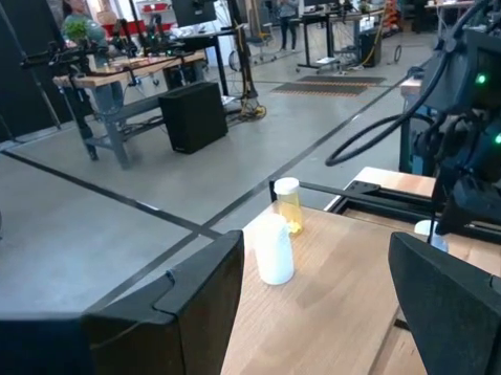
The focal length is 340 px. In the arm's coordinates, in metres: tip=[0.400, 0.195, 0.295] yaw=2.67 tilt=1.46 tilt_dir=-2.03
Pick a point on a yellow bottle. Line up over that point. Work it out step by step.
Yellow bottle: at (286, 185)
Spot straight below the gripper: below the picture
Error right in the picture ≈ -0.028 m
Error up in the picture ≈ 0.235 m
Picture right, in the arm's axes = (cos(yaw), sin(yaw)) = (cos(2.67), sin(2.67)) = (-0.891, 0.454)
Picture up, in the arm's axes = (-sin(yaw), cos(yaw)) = (-0.454, -0.891)
Move = error right · picture right + error up · picture up = -0.028 · (-0.891, 0.454) + 0.235 · (-0.454, -0.891) = (-0.082, -0.222) m
Goal = tip + move = (0.400, 0.195) + (-0.082, -0.222) = (0.318, -0.027) m
Distance to move = √((-0.082)² + (-0.222)²) = 0.237 m
Lined up already (within 0.02 m)? 0.237 ≥ 0.02, so no
